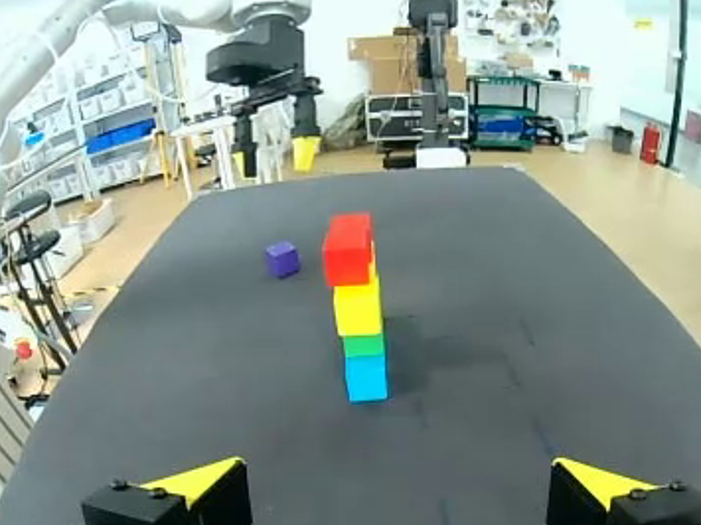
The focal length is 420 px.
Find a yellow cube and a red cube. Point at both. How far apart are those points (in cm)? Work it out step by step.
Yellow cube: pixel (358, 312), depth: about 28.5 cm
Red cube: pixel (350, 235), depth: about 28.8 cm
Offset across the image: about 5.5 cm
Depth offset = 28.8 - 28.5 = 0.3 cm
Distance = sqrt(offset across the image^2 + depth offset^2) = sqrt(5.5^2 + 0.3^2) = 5.5 cm
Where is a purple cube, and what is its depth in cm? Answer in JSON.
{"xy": [279, 255], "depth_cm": 46.4}
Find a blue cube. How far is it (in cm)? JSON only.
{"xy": [364, 372], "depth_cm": 30.9}
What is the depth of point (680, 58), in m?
3.19
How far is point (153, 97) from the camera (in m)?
3.20
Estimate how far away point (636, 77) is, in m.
3.96
